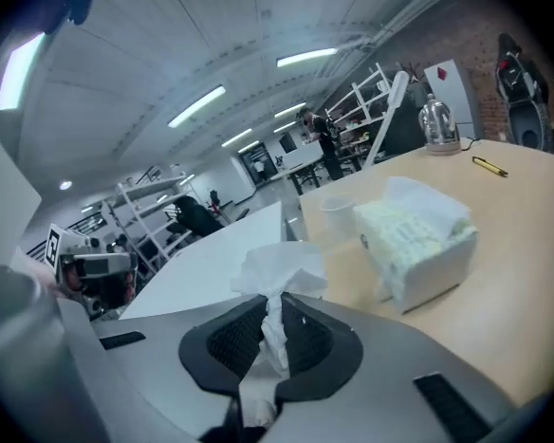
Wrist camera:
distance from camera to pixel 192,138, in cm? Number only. 354.0
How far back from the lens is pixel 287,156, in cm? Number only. 227.3
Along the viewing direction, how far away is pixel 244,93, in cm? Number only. 287.4
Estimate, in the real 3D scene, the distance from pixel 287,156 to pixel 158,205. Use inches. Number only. 100.2
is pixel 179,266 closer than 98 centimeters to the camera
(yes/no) Yes
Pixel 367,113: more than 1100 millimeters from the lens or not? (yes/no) Yes
